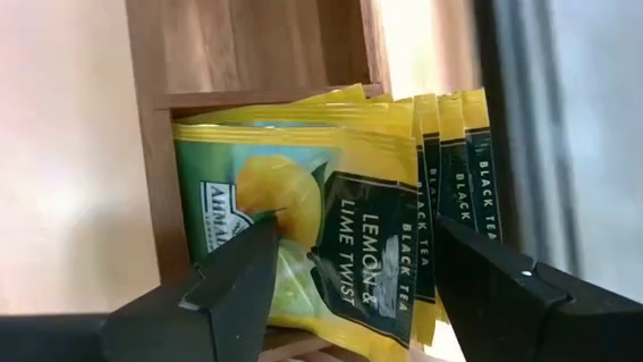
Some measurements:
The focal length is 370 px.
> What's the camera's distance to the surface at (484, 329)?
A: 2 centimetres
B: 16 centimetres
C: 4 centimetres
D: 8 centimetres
D: 8 centimetres
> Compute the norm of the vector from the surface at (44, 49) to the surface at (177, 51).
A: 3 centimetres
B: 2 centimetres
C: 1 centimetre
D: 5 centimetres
D: 5 centimetres
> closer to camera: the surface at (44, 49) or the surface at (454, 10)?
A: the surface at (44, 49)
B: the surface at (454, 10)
A: the surface at (44, 49)
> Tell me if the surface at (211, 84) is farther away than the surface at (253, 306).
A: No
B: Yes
B: Yes
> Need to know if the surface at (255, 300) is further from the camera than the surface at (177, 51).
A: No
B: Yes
A: No
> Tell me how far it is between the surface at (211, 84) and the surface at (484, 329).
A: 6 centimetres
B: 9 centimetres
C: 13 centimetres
C: 13 centimetres
